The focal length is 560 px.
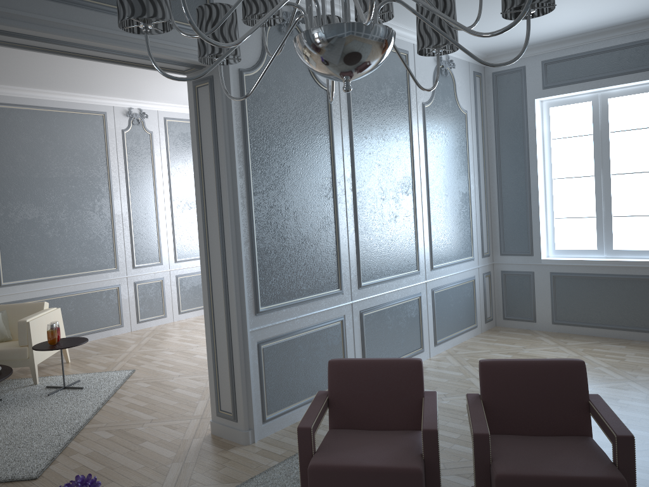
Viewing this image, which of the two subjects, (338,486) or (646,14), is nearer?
(338,486)

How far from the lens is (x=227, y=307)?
3.28 m

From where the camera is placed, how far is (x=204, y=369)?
4904mm

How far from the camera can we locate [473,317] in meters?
5.45

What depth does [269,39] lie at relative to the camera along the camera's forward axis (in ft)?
11.3

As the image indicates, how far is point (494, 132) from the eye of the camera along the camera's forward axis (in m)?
5.68

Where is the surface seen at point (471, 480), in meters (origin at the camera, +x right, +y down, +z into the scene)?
(0.71, 1.19, 2.71)

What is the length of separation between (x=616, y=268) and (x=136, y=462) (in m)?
4.24

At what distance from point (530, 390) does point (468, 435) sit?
902 millimetres

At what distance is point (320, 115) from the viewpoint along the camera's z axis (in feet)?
12.4

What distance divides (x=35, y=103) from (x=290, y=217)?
3.87 meters

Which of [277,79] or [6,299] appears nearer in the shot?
[277,79]

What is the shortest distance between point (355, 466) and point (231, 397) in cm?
132

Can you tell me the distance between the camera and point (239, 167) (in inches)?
128

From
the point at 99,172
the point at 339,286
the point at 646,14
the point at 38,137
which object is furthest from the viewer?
the point at 99,172

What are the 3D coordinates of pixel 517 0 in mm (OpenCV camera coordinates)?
(435, -525, 1267)

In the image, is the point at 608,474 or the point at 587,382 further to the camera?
the point at 587,382

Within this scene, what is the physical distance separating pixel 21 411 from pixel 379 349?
2.65 meters

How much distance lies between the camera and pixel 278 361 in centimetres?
346

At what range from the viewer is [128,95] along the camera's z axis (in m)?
6.41

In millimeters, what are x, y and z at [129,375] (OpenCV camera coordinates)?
(-1676, 1215, 4833)

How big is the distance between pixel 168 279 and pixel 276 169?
13.5ft

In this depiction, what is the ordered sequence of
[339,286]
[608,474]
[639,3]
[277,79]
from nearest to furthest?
1. [608,474]
2. [277,79]
3. [339,286]
4. [639,3]
